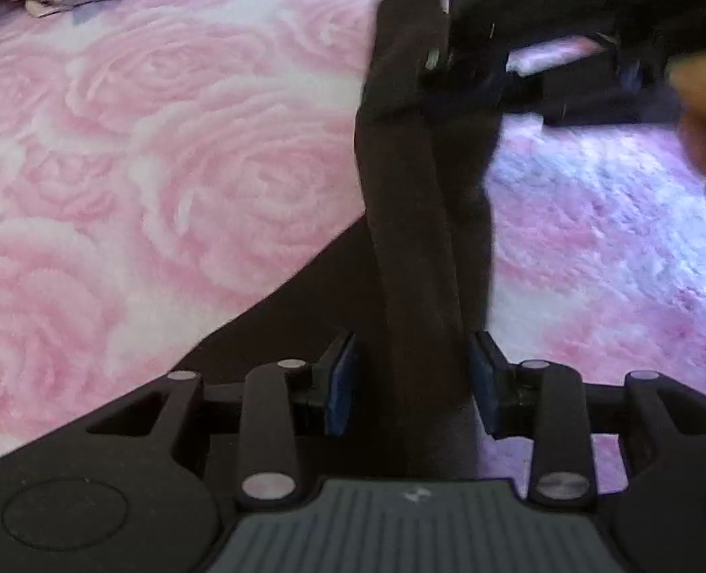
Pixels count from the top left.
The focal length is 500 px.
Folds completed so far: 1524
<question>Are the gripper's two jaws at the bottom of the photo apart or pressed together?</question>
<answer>Apart</answer>
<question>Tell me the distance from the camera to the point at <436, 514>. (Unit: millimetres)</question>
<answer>60 millimeters</answer>
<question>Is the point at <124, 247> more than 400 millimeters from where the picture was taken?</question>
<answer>No</answer>
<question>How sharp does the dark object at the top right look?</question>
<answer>It looks blurry, as if it was moving when the photo was taken.</answer>
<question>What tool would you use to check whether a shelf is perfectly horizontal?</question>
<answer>A spirit level</answer>
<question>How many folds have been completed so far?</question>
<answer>1524 folds</answer>
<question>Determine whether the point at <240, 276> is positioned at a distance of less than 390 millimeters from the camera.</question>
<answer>Yes</answer>
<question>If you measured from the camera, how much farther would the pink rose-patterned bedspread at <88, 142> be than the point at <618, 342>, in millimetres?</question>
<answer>56 millimeters</answer>
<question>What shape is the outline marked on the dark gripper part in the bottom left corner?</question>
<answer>An oval</answer>
